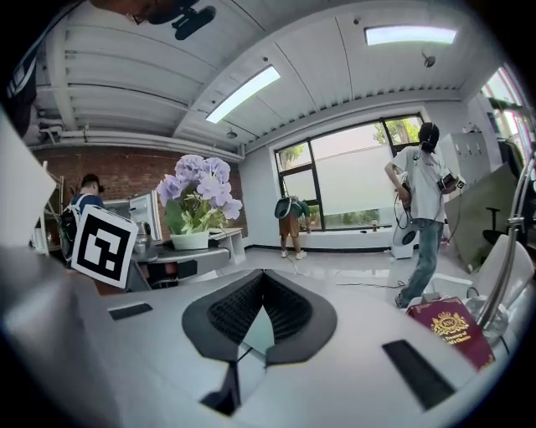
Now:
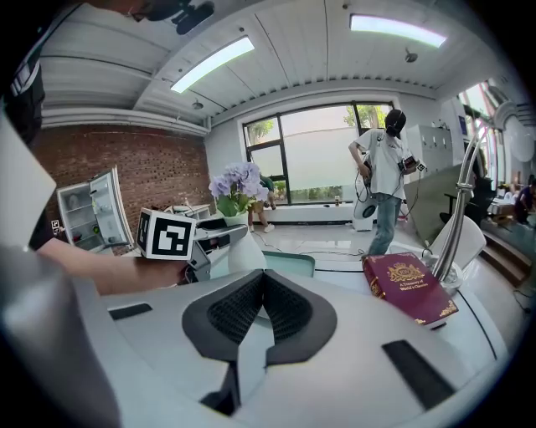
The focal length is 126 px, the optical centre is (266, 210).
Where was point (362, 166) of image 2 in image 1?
[400, 189]
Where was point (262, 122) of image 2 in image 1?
[293, 147]
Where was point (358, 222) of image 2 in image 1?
[398, 249]
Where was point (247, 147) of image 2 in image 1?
[279, 172]
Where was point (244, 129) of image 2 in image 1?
[276, 155]
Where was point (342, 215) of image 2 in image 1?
[381, 241]
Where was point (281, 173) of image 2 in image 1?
[314, 197]
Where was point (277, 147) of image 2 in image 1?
[309, 171]
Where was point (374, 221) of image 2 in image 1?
[415, 247]
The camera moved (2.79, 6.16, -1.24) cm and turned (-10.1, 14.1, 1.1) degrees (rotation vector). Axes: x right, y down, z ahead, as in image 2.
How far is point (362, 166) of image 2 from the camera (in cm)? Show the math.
Match in image 1: (400, 189)
Lens distortion: too large to triangulate
Depth ~ 99.5 cm
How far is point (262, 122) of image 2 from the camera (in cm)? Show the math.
Match in image 1: (293, 147)
Lens distortion: too large to triangulate
Depth ~ 268.2 cm
